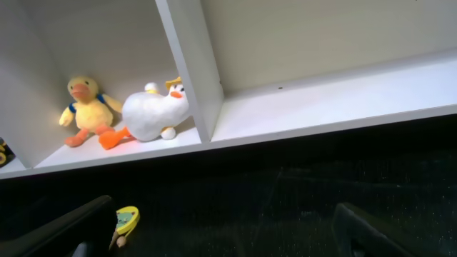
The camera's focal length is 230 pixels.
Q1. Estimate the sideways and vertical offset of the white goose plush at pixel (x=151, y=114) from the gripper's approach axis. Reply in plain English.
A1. To line the gripper up with the white goose plush at pixel (x=151, y=114) in its own frame, it should move 115 mm to the left and 67 mm down.

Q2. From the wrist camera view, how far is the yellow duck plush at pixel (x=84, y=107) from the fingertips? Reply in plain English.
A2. I'd put it at 437 mm.

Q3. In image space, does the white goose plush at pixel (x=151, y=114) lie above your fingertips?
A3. Yes.

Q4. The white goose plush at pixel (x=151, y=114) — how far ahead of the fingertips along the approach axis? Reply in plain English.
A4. 237 mm from the fingertips.

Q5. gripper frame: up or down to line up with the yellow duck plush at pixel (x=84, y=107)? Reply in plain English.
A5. To aim directly at the yellow duck plush at pixel (x=84, y=107), the end effector must shift, in its own frame, down.

